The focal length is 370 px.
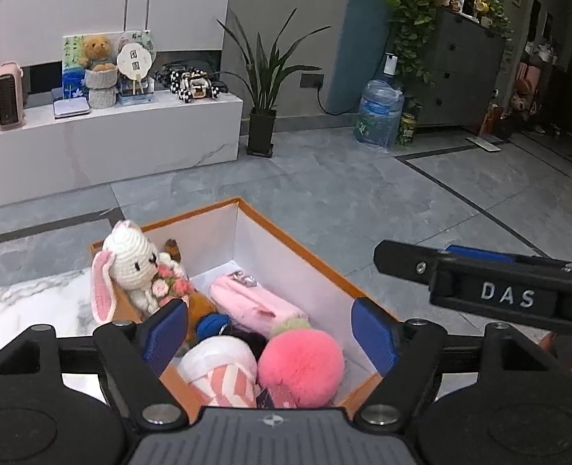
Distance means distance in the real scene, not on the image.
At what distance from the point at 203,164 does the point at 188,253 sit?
1.26 m

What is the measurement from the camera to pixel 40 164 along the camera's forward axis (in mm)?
1209

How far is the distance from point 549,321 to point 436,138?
9.364 feet

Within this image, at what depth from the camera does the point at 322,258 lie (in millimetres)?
1274

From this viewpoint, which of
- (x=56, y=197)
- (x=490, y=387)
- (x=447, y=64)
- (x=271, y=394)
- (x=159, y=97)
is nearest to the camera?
(x=490, y=387)

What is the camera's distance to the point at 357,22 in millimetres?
1989

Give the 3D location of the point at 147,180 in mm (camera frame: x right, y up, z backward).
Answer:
(-589, 220, -1509)

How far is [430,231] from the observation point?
152.0 centimetres

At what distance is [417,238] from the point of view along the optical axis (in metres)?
1.46

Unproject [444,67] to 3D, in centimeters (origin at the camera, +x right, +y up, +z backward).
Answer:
(108.2, 109.9, -218.6)

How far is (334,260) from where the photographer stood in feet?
4.16

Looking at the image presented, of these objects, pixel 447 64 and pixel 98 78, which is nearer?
pixel 98 78

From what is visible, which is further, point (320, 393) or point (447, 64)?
point (447, 64)

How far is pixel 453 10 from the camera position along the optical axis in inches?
79.14

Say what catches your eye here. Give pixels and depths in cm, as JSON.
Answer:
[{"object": "pink pompom", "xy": [300, 365], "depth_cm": 31.9}, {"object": "box", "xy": [293, 247], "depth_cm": 44.8}, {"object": "rabbit", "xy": [131, 268], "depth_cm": 33.0}, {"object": "pink pouch", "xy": [256, 303], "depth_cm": 40.8}]

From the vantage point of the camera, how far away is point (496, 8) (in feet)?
7.63

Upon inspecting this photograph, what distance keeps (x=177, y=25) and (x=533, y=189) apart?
246.7 cm

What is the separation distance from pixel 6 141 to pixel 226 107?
0.95 metres
